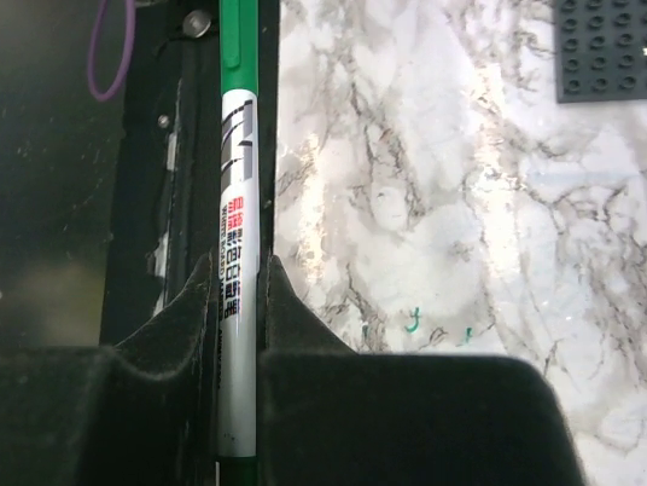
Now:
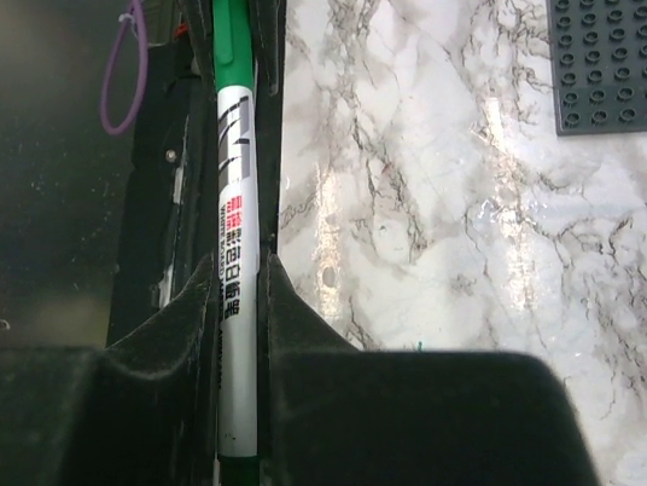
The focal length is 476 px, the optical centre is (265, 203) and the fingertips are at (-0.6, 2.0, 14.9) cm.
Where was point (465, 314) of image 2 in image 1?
[461, 280]
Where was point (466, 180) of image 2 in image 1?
[465, 147]
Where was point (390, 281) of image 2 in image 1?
[388, 247]
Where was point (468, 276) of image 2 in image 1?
[465, 242]
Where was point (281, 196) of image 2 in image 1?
[278, 163]
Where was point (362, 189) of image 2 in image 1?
[360, 155]
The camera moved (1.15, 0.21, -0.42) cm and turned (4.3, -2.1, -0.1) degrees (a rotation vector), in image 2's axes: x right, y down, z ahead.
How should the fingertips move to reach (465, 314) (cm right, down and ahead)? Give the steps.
Match in image 1: (461, 280)
Lens distortion: small
Without the rotation = (461, 280) rotated by (-4.3, 2.1, 0.1) degrees = (485, 319)
Shift in x = 485 − 465 = 20 px
Pixels from centre = 485 − 265 = 220 px
Depth = (focal length × move right − pixels from centre × move ahead) / shift = (476 × 1.15 − 220 × (-0.42)) / 20 = (547.4 − (-92.4)) / 20 = 639.8 / 20 = 32.0 cm
Right of the camera = (x − centre x) × depth / focal length = (465 − 265) × 32.0 / 476 = 13.4 cm
Down from the camera = (y − centre y) × depth / focal length = (314 − 203) × 32.0 / 476 = 7.5 cm
Offset = (right, down, depth) − fingertips = (13.4, 7.5, 32.0) − (-0.6, 2.0, 14.9) = (14.0, 5.5, 17.1) cm
Between the fingers? no
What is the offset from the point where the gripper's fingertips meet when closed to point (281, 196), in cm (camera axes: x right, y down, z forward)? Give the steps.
Match in image 1: (278, 163)
Lens distortion: small
Without the rotation = (278, 163) rotated by (-4.3, 2.1, 0.1) degrees = (295, 199)
Shift in x = 295 − 281 = 14 px
Pixels from centre = 295 − 265 = 30 px
Depth = (focal length × move right − pixels from centre × move ahead) / shift = (476 × 1.15 − 30 × (-0.42)) / 14 = (547.4 − (-12.6)) / 14 = 560 / 14 = 40.0 cm
Right of the camera = (x − centre x) × depth / focal length = (281 − 265) × 40.0 / 476 = 1.3 cm
Down from the camera = (y − centre y) × depth / focal length = (196 − 203) × 40.0 / 476 = -0.6 cm
Offset = (right, down, depth) − fingertips = (1.3, -0.6, 40.0) − (-0.6, 2.0, 14.9) = (1.9, -2.6, 25.1) cm
Between the fingers? no
